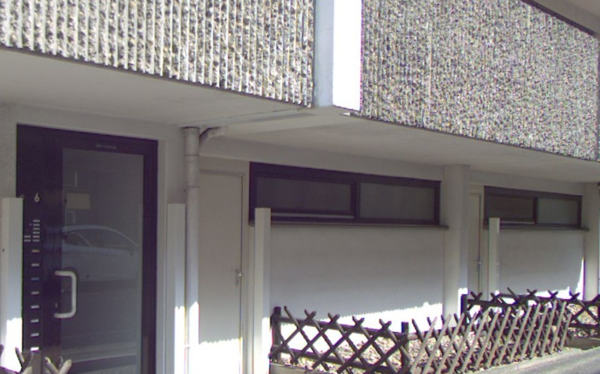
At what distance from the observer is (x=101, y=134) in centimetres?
526

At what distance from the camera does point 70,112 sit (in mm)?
4986

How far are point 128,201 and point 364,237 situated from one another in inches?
125

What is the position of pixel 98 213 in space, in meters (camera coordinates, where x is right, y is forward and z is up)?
(-1.87, 6.33, -0.23)

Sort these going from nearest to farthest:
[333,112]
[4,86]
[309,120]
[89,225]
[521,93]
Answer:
[4,86] → [333,112] → [309,120] → [89,225] → [521,93]

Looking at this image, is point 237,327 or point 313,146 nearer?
point 237,327

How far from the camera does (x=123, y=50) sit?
352cm

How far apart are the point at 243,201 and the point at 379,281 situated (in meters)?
2.38

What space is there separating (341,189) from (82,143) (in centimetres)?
367

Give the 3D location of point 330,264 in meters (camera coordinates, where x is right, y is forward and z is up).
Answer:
(0.31, 7.78, -0.81)

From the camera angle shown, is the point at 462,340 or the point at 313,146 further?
the point at 462,340

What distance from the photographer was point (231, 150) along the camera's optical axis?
6.63 m

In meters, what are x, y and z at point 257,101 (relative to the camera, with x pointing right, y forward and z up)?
(-0.29, 4.83, 0.56)

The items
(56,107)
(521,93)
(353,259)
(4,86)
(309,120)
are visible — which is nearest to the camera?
(4,86)

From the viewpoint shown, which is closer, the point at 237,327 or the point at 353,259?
the point at 237,327

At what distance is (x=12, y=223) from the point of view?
4.46m

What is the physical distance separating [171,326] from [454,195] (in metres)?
5.19

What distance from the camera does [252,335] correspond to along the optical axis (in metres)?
6.85

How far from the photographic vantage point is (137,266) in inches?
235

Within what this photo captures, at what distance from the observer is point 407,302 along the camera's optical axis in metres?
8.94

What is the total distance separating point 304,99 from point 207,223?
85.2 inches

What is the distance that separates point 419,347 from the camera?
788cm

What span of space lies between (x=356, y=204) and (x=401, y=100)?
9.46ft
